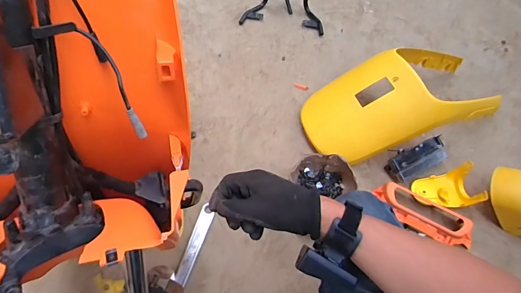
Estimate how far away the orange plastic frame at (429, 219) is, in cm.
91.3
